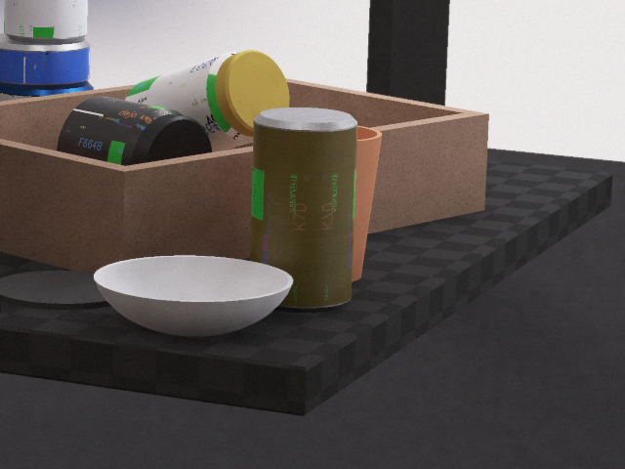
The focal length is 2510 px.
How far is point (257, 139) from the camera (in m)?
1.580
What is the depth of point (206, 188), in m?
1.693
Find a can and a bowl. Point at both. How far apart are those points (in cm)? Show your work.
Can: at (305, 203), depth ≈ 156.9 cm
Bowl: at (192, 286), depth ≈ 159.1 cm
Gap in the image plane ≈ 8.8 cm
Depth gap = 159.1 - 156.9 = 2.2 cm
Distance = sqrt(gap in the image plane^2 + depth gap^2) = sqrt(8.8^2 + 2.2^2) = 9.1 cm
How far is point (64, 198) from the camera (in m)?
1.677
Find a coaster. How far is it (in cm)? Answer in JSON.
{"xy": [52, 290], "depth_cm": 160.7}
